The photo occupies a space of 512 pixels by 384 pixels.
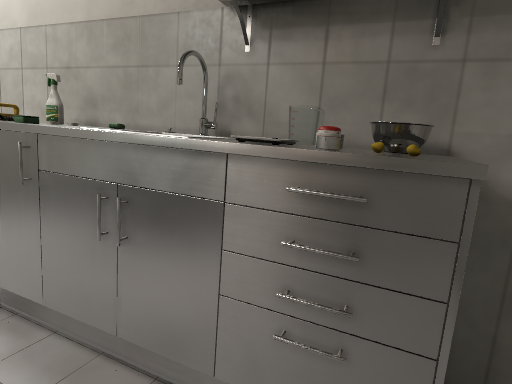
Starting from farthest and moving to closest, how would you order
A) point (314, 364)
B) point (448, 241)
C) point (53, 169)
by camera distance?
point (53, 169)
point (314, 364)
point (448, 241)

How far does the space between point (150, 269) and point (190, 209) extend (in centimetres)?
28.1

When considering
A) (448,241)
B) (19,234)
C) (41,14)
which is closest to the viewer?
(448,241)

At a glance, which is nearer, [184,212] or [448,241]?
[448,241]

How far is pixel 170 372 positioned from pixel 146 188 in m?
0.701

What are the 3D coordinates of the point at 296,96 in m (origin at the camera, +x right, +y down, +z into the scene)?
(0.175, -0.412, 1.454)

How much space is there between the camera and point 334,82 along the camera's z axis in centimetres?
138.0

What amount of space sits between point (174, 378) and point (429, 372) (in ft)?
2.904

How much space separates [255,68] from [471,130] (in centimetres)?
89.9

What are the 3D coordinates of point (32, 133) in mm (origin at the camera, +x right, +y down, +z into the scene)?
(-880, -230, 1327)

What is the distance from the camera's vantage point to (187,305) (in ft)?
3.607

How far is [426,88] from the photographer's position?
1.245m

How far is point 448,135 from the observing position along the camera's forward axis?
1.233 metres

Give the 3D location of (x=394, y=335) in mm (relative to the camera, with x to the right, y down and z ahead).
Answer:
(342, 354, 832)

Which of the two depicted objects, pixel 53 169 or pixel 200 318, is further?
pixel 53 169

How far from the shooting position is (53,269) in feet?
4.512

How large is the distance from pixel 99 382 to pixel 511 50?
185.0 cm

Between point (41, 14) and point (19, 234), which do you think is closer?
point (19, 234)

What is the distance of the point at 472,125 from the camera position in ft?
3.932

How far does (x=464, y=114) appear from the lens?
47.42 inches

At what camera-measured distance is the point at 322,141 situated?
0.879 meters

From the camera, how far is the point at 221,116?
1.621 m

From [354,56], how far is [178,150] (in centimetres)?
80.8
